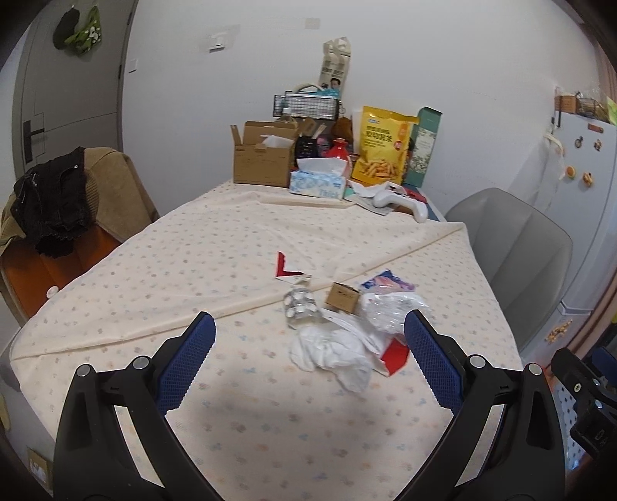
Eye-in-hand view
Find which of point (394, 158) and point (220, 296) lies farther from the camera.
point (394, 158)
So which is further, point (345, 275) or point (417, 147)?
point (417, 147)
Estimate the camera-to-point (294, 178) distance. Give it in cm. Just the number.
59.2
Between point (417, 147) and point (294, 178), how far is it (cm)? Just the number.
60.5
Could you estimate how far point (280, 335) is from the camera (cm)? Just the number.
24.8
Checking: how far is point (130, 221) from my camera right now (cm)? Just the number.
44.7
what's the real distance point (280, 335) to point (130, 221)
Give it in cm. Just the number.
46.8
